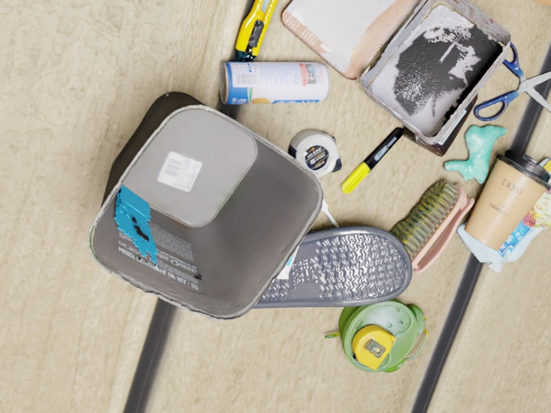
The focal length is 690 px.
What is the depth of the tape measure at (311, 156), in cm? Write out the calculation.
Edges: (296, 133), (339, 169)
Actual size across the line of sight ≈ 7.6 cm
Size in pixels = √((339 − 296)² + (169 − 133)²) = 56 px
Distance from the camera = focal length × actual size ÷ size in pixels = 690 × 7.6 ÷ 56 = 93.6 cm
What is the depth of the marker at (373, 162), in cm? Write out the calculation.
Edges: (402, 127), (342, 191)
Actual size across the line of sight ≈ 12.4 cm
Size in pixels = √((402 − 342)² + (191 − 127)²) = 88 px
Distance from the camera = focal length × actual size ÷ size in pixels = 690 × 12.4 ÷ 88 = 97.2 cm
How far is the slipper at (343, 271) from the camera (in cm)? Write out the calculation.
Edges: (272, 280), (411, 278)
Actual size across the line of sight ≈ 19.5 cm
Size in pixels = √((411 − 272)² + (280 − 278)²) = 139 px
Distance from the camera = focal length × actual size ÷ size in pixels = 690 × 19.5 ÷ 139 = 96.8 cm
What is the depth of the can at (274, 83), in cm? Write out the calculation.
Edges: (220, 83), (329, 83)
Actual size across the line of sight ≈ 13.9 cm
Size in pixels = 329 − 220 = 109 px
Distance from the camera = focal length × actual size ÷ size in pixels = 690 × 13.9 ÷ 109 = 88.0 cm
